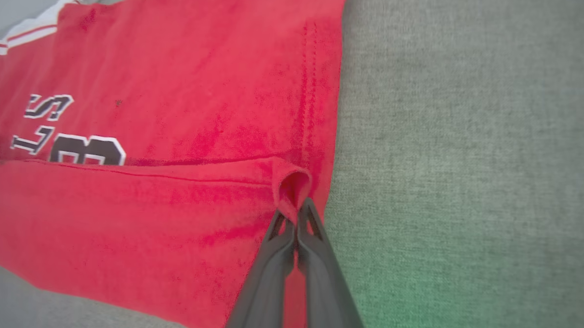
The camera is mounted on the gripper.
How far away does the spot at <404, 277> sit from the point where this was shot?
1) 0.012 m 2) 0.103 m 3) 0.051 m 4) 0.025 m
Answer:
2) 0.103 m
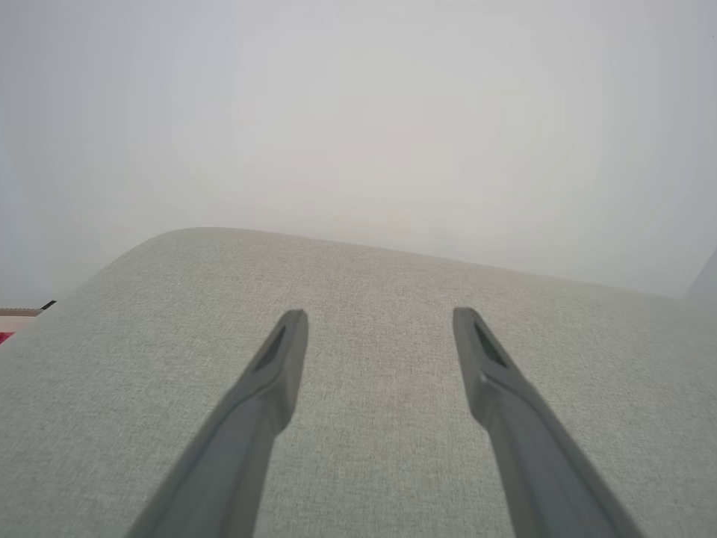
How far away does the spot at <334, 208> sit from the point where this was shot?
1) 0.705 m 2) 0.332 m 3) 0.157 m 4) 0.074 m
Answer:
1) 0.705 m
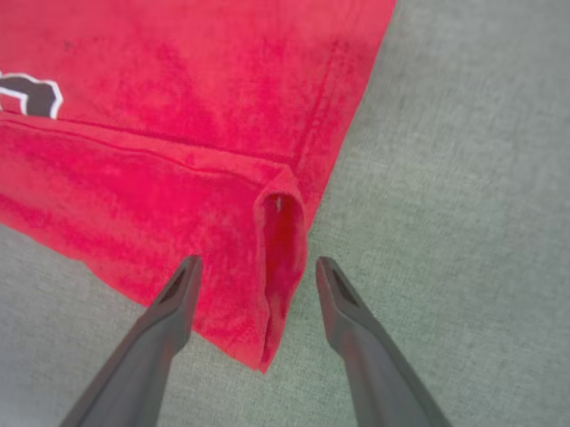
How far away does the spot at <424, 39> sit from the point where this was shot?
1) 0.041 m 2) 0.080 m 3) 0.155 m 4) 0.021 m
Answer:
3) 0.155 m
